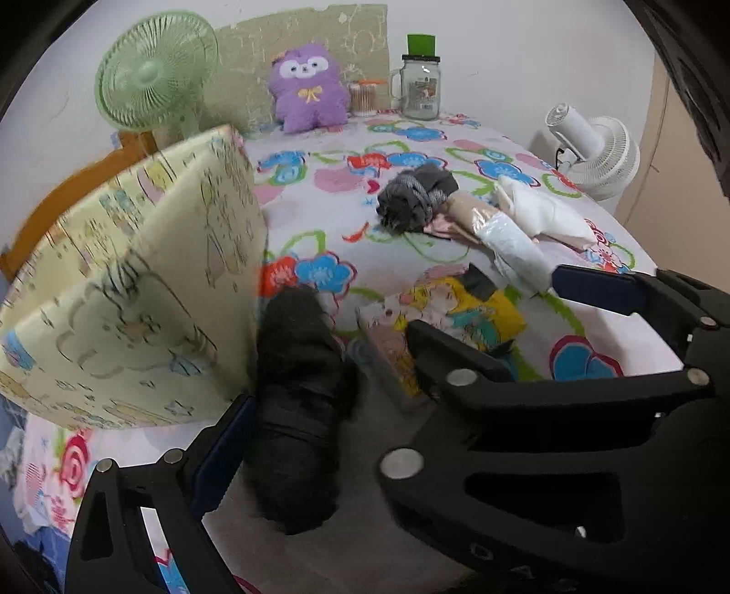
Input: Please report the distance between the lens and pixel (205, 463).
Output: Pixel (205, 463) appears at a camera distance of 2.5 inches.
Input: Work out whether pixel (361, 368) or pixel (336, 559) is the more distant one.
Output: Between pixel (361, 368) and pixel (336, 559), the one lying at greater depth is pixel (361, 368).
Input: Guess how far pixel (439, 160) is from the lens.
Output: The depth of pixel (439, 160) is 11.5 inches.
